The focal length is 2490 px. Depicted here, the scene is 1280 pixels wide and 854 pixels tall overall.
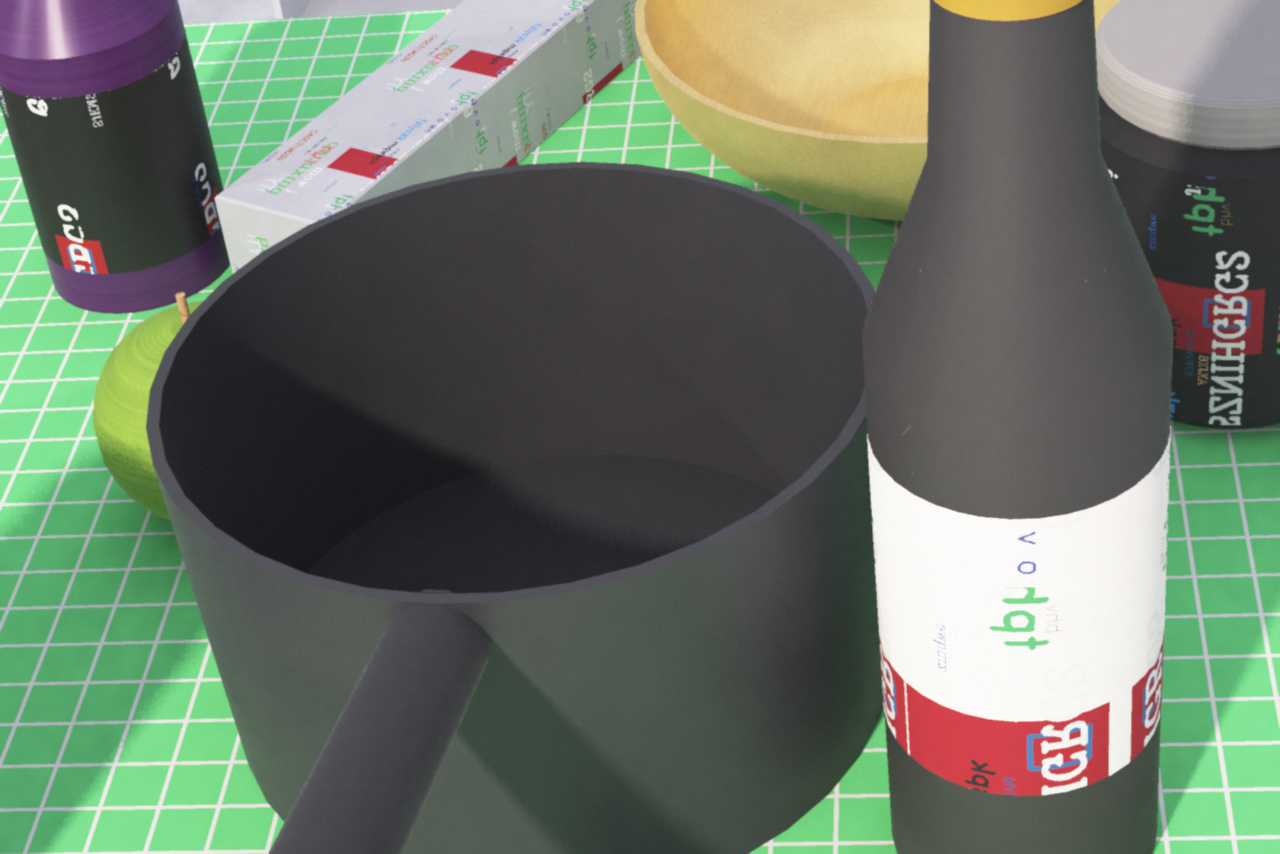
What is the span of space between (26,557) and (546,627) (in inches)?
9.09

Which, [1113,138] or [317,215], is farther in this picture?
[317,215]

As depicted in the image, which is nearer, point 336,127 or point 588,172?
point 588,172

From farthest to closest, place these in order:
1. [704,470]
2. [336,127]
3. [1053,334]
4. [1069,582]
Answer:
[336,127] → [704,470] → [1069,582] → [1053,334]

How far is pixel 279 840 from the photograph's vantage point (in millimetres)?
440

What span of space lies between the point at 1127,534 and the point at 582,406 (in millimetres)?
224

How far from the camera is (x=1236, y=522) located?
0.644m

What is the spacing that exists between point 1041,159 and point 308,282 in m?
0.241

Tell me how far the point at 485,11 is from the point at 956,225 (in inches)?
16.20

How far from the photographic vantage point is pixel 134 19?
729 millimetres

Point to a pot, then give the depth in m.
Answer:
(527,460), 0.688 m

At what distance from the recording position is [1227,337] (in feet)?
2.131

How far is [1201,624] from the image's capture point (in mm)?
615

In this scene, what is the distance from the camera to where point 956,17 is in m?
0.434

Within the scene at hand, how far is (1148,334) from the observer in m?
0.468

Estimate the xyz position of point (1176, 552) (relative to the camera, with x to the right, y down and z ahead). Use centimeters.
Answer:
(13.7, 3.2, 63.7)

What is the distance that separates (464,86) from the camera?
0.799 m

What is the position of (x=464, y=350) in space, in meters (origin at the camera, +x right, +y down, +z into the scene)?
(-0.047, -0.020, 0.664)
